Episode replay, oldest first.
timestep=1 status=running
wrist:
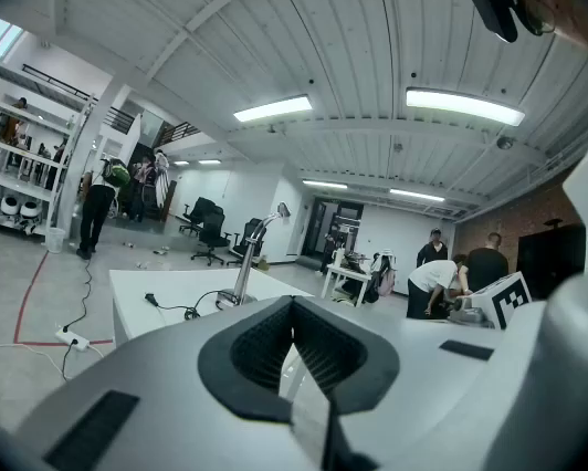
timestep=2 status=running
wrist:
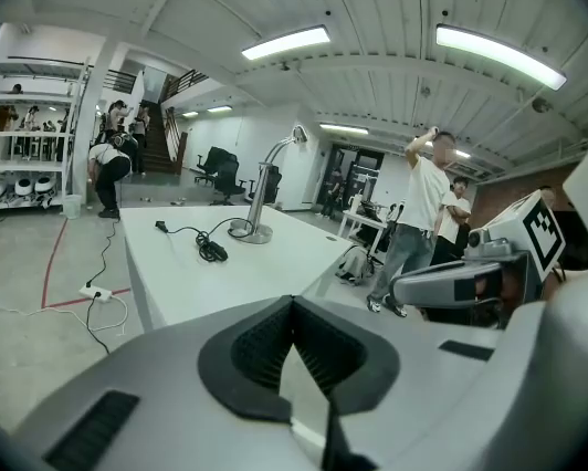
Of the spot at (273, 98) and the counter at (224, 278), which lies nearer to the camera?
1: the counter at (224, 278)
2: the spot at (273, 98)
1
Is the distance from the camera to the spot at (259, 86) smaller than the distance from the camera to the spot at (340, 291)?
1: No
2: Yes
1
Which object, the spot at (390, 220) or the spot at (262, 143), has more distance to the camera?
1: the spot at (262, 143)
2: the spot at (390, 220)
1
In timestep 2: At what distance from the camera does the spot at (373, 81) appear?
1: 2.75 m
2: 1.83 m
2
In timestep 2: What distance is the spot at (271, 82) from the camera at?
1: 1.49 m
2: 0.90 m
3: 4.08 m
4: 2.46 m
4
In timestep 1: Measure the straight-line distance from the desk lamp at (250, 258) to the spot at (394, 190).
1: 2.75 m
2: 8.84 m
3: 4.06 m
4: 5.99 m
3
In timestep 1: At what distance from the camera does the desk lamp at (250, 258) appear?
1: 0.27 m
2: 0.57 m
2
